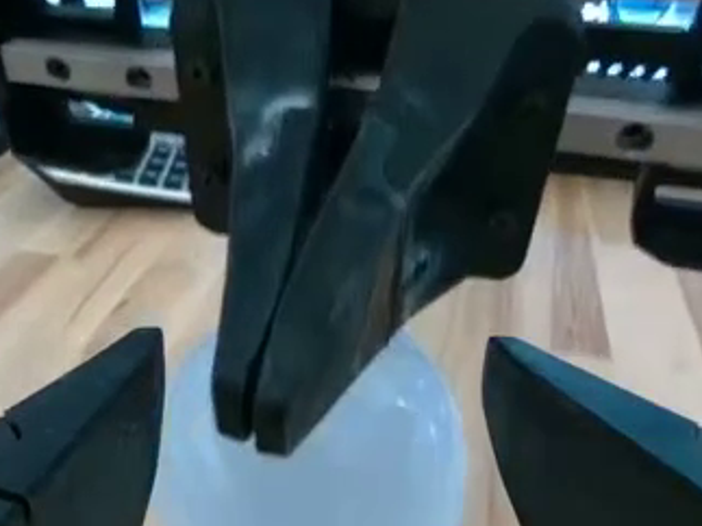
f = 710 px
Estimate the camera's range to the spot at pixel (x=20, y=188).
50.5 cm
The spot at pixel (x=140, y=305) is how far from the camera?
39.5 cm
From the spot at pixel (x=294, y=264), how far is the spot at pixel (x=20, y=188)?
47.8 cm
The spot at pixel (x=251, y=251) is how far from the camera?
9.7 cm
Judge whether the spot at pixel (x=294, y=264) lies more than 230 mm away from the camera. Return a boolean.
false
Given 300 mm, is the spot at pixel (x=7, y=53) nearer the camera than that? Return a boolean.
true
